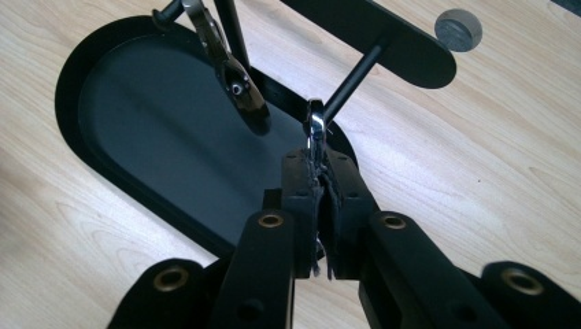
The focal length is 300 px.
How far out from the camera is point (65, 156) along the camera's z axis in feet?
0.945

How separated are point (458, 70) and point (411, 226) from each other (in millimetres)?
297

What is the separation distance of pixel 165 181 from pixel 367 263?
0.249m

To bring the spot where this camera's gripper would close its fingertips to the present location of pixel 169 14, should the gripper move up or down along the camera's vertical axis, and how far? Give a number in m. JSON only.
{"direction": "up", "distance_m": 0.062}

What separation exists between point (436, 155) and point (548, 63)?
0.159 metres

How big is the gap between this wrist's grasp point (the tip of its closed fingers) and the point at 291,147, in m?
0.177

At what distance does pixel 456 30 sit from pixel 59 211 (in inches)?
17.17

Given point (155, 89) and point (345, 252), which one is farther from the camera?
point (155, 89)

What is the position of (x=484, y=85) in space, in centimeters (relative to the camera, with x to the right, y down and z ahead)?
(19.9, -8.0, 30.2)

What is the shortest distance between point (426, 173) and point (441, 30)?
0.503ft

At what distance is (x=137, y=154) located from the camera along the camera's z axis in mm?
287

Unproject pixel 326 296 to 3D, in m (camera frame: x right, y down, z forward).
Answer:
(0.033, 0.120, 0.268)

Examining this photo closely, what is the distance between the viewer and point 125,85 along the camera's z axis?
11.68 inches

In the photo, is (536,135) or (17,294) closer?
(17,294)

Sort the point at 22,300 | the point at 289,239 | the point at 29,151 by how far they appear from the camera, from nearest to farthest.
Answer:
the point at 289,239 < the point at 22,300 < the point at 29,151

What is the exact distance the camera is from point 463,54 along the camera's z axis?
0.308m

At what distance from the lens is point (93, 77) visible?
0.975ft

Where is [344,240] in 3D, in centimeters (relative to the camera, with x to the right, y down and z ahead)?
(1.5, 2.1, 8.0)

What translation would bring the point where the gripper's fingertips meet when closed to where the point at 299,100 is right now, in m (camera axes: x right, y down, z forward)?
(0.000, -0.067, 0.170)

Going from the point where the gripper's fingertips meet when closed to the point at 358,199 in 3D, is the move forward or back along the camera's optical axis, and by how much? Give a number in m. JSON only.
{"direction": "back", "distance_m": 0.035}

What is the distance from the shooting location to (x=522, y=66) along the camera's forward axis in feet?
1.005

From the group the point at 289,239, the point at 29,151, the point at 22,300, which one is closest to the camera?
the point at 289,239

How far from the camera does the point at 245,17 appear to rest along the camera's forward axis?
31.2 centimetres

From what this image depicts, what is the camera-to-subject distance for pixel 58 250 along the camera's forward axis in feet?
0.900

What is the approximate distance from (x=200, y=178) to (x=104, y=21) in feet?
0.653

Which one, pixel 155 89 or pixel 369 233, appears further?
pixel 155 89

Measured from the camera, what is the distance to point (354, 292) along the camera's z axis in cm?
26.9
